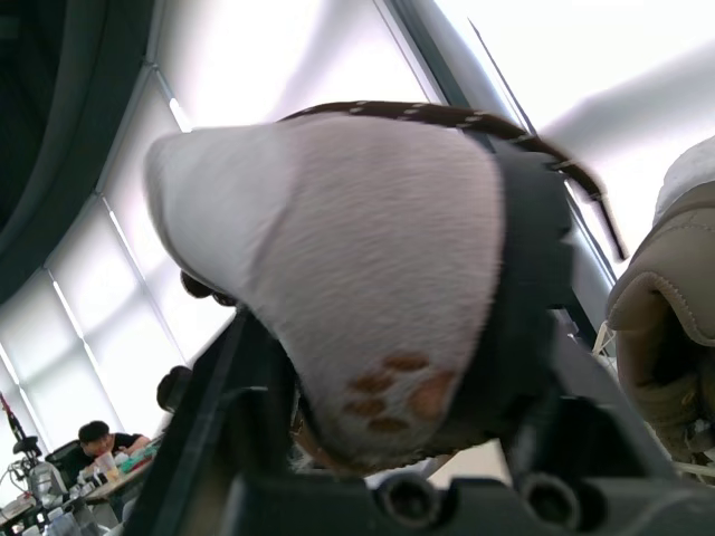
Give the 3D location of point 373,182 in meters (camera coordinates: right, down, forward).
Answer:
(0.002, -0.011, 0.061)

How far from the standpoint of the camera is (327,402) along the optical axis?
0.207 ft

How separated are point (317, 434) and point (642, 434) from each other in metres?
0.050

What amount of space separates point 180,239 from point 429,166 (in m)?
0.047

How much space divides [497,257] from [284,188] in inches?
1.22

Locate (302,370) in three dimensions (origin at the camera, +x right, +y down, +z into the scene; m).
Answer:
(-0.008, 0.015, 0.062)

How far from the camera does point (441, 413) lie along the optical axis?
6.3cm

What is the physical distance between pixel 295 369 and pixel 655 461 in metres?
0.057

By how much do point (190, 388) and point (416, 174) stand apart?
0.147 feet

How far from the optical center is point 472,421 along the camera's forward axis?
0.065 meters

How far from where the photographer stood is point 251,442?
6.2 centimetres

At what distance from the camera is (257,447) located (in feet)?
0.205

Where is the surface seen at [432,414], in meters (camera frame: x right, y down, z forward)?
(0.011, 0.022, 0.063)

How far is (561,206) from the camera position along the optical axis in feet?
0.215

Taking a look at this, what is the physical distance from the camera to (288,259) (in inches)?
2.30

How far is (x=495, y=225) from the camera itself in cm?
6.1

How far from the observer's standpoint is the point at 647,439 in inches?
2.58

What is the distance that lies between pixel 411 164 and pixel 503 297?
2.3cm
